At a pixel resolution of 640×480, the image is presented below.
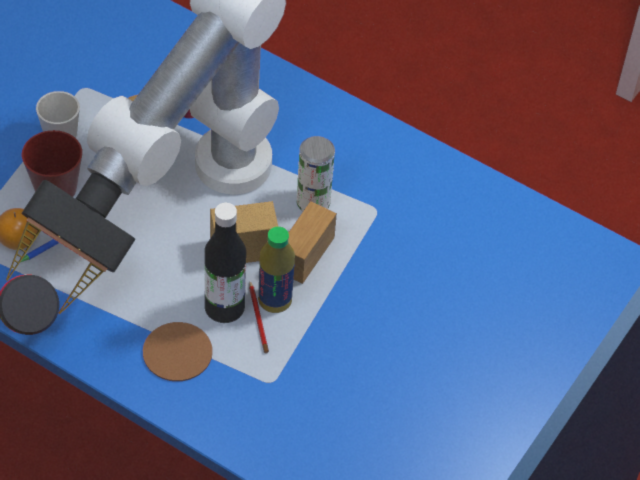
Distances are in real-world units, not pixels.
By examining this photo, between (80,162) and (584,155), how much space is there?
148.5 centimetres

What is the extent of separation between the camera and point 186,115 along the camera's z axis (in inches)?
114.83

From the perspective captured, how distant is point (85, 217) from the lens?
2579mm

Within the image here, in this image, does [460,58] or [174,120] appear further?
[460,58]

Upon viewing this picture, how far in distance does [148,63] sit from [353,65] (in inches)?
43.64

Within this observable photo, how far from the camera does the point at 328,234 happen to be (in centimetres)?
274.9

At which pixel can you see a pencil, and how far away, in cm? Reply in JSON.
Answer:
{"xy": [258, 318], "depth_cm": 268.6}

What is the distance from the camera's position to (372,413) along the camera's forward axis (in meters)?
2.61

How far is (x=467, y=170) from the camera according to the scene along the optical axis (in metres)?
2.89

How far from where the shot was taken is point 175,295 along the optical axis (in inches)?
106.79

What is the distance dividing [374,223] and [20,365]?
1.01 m

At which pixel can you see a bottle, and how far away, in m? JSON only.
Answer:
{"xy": [276, 272], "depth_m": 2.620}

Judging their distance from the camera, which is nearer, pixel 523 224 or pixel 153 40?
pixel 523 224

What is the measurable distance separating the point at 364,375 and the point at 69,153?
580 millimetres

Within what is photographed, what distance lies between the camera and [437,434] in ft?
8.50

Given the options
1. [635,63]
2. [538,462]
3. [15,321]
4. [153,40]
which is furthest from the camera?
[635,63]

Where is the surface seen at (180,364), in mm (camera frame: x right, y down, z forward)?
(-202, 180, 2635)

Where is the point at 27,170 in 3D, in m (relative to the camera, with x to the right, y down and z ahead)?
(-0.442, -0.105, 2.748)

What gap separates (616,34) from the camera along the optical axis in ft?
13.55
